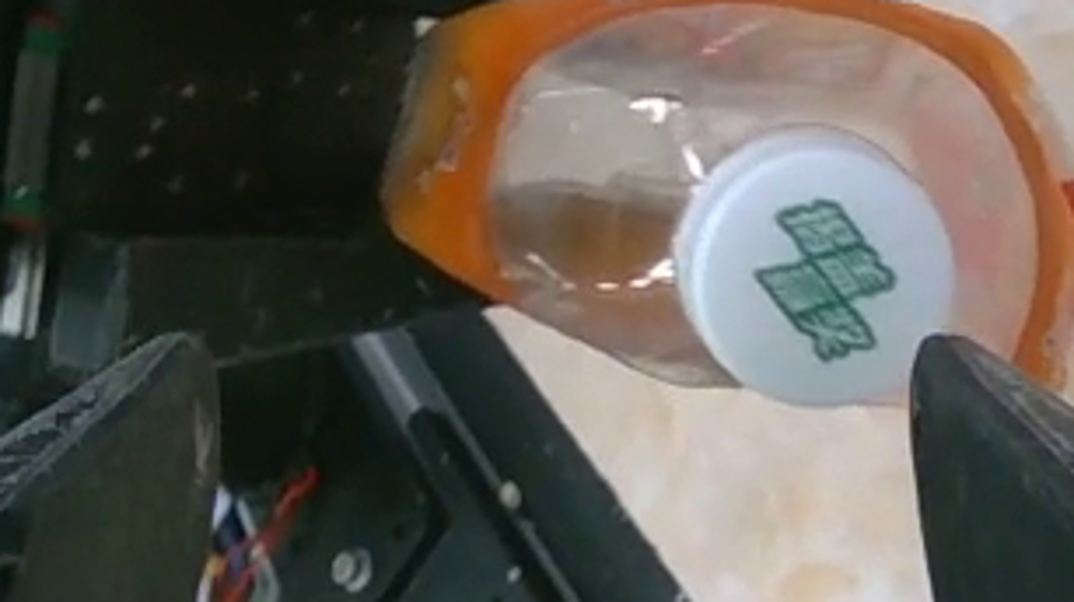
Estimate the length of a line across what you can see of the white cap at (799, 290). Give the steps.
Physical size ≈ 3.0 cm
Opposite edges: (738, 382), (888, 158)
Size in pixels = √((888 − 738)² + (382 − 158)²) = 270 px
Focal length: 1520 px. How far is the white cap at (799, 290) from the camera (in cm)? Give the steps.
Depth = focal length × physical size ÷ size in pixels = 1520 × 3.0 ÷ 270 = 16.9 cm
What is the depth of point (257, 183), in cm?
23.9
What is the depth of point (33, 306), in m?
0.215
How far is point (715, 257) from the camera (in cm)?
17.2
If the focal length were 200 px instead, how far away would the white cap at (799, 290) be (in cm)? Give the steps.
Depth = focal length × physical size ÷ size in pixels = 200 × 3.0 ÷ 270 = 2.2 cm
